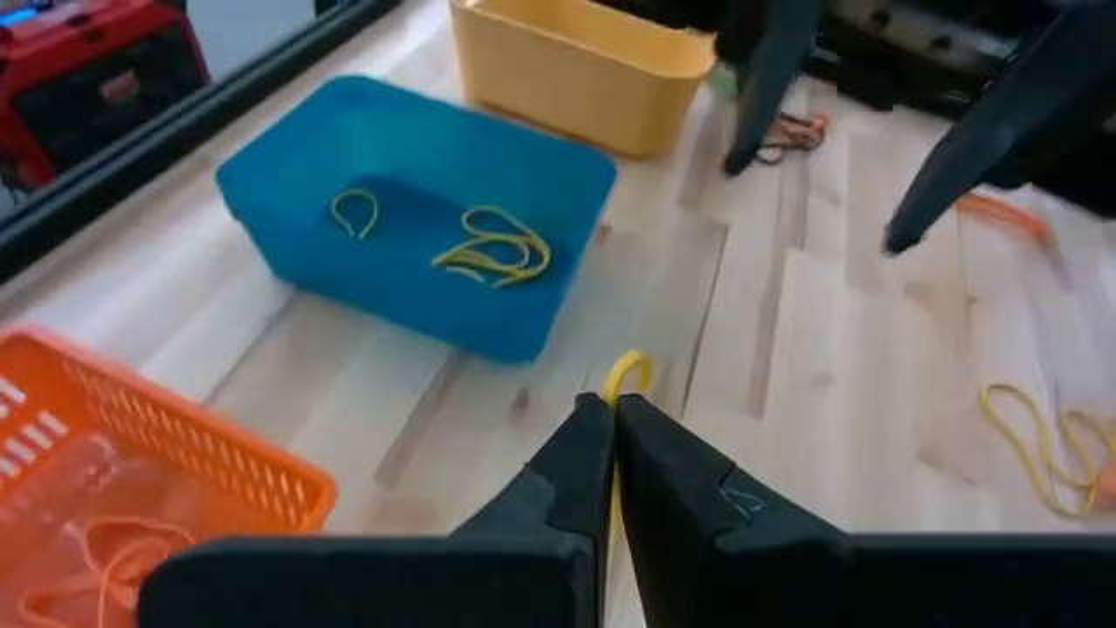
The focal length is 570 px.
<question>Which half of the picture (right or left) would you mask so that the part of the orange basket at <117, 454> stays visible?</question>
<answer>Right.</answer>
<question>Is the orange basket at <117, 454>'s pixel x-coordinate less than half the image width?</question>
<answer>Yes.</answer>
